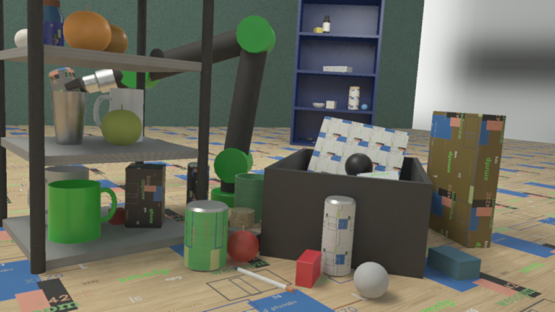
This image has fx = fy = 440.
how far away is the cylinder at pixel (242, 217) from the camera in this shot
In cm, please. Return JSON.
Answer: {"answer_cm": 100.6}
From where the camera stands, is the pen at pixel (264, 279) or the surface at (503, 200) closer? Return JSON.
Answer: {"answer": "pen at pixel (264, 279)"}
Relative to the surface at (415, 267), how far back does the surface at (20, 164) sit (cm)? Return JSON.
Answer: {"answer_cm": 87.8}
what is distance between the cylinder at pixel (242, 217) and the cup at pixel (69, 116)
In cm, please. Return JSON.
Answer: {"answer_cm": 41.7}
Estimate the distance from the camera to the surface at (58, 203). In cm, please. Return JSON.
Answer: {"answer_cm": 79.4}
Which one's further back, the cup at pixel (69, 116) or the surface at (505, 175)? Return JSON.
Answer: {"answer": "surface at (505, 175)"}
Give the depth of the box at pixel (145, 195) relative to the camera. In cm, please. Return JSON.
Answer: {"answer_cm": 91.2}
